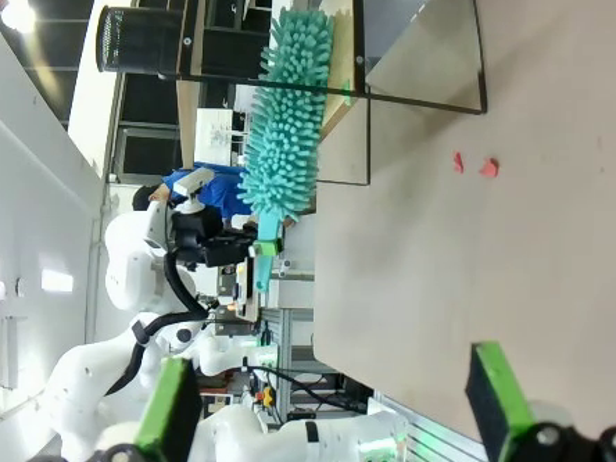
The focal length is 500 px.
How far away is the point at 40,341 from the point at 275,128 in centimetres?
379.6

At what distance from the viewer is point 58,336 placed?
4024mm

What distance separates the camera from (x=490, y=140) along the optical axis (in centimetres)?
52.5

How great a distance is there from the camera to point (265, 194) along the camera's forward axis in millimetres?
653

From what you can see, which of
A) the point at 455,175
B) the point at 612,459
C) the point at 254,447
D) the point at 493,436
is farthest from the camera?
the point at 254,447

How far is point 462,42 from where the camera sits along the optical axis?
587 mm

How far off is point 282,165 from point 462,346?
31.8cm

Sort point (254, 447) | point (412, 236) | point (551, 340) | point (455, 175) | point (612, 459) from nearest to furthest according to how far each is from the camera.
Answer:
point (612, 459) < point (551, 340) < point (455, 175) < point (412, 236) < point (254, 447)

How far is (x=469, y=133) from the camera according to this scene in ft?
1.874

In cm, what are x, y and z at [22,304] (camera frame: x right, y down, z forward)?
(-210.7, 55.2, 325.6)

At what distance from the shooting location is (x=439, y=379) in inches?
24.01

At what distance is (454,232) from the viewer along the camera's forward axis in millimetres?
602

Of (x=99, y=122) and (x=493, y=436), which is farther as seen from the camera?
(x=99, y=122)

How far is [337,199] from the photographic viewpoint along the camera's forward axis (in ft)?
3.708

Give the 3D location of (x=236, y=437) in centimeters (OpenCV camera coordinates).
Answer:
(-14.4, 41.8, 94.4)

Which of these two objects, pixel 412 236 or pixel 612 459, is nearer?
pixel 612 459

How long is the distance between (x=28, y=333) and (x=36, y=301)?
0.895ft

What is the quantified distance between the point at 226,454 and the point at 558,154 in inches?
33.04

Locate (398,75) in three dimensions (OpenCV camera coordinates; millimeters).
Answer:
(152, -258, 795)

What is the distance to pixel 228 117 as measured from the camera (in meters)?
4.744

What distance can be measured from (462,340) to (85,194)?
15.610ft

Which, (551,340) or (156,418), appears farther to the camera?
(551,340)
